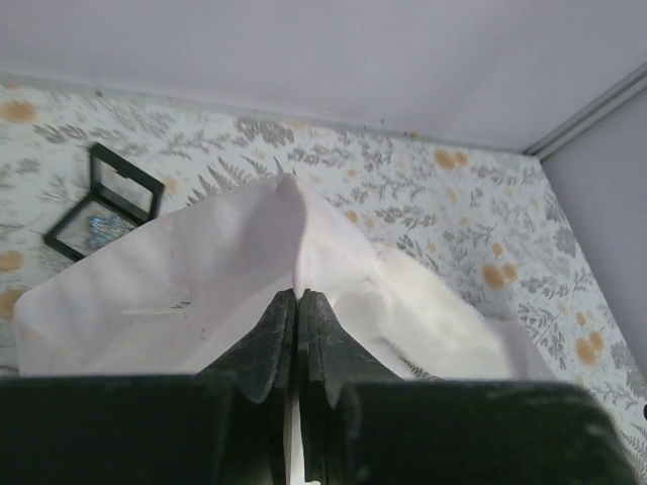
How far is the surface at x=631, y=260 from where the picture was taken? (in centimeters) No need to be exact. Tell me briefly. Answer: 72 centimeters, roughly.
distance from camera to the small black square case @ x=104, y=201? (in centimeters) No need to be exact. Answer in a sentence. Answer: The small black square case @ x=104, y=201 sits about 41 centimeters away.
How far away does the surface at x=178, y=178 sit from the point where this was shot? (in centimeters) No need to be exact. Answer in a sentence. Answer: Its depth is about 47 centimeters.
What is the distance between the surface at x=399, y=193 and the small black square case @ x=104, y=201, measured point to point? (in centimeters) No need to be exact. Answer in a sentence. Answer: I'd say 38 centimeters.
